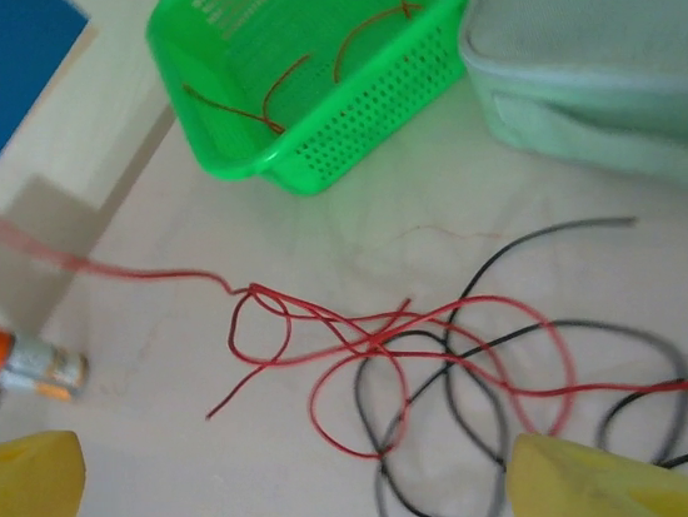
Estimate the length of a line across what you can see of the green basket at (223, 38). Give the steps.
True size ≈ 26.0 cm
Opposite edges: (166, 87), (447, 87)
Apparent size = 447 - 166 = 281 px
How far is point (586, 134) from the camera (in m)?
0.273
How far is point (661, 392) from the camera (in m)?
0.249
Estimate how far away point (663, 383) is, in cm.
25.0
